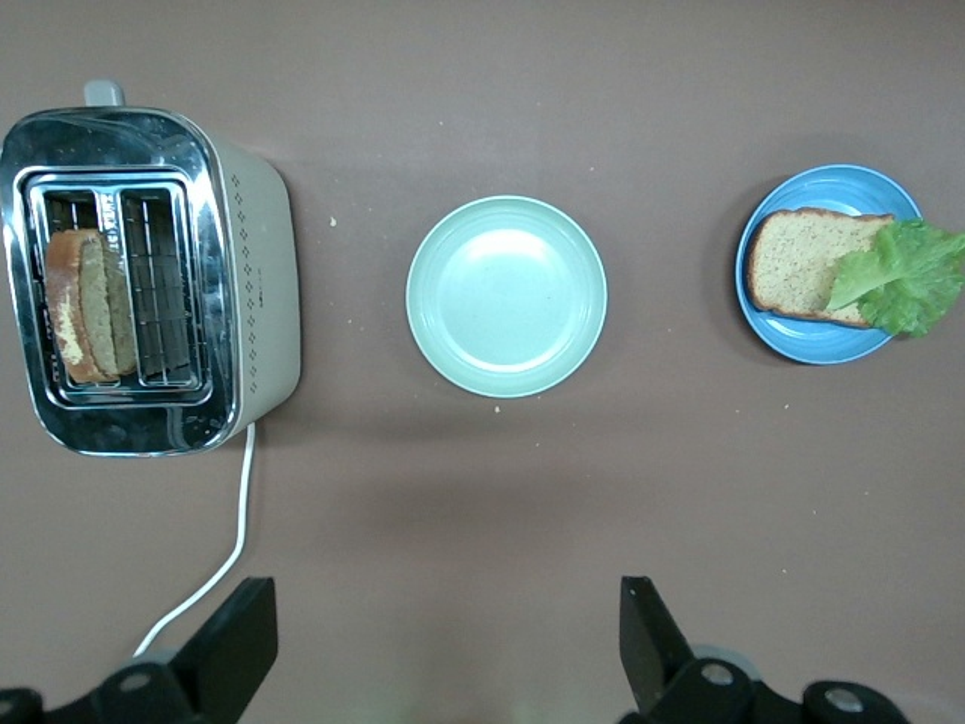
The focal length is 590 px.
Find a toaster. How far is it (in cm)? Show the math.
Pixel: (189, 210)
Endpoints: (137, 108), (168, 455)
Size in the image = √((168 - 137)² + (455 - 108)²) = 348 px
True size ≈ 24.4 cm
Depth = focal length · true size / size in the image = 590 · 24.4 / 348 = 41.4 cm
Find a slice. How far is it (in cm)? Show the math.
Pixel: (799, 245)
Endpoints: (809, 319), (825, 210)
Size in the image = √((825 - 809)² + (319 - 210)²) = 110 px
True size ≈ 10.8 cm
Depth = focal length · true size / size in the image = 590 · 10.8 / 110 = 57.9 cm
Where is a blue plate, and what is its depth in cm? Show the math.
Pixel: (507, 279)
Endpoints: (435, 367), (577, 225)
Size in the image = √((577 - 435)² + (367 - 225)²) = 201 px
True size ≈ 19.7 cm
Depth = focal length · true size / size in the image = 590 · 19.7 / 201 = 57.8 cm
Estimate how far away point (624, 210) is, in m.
0.589
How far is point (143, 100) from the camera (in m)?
0.558
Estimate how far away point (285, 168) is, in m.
0.572
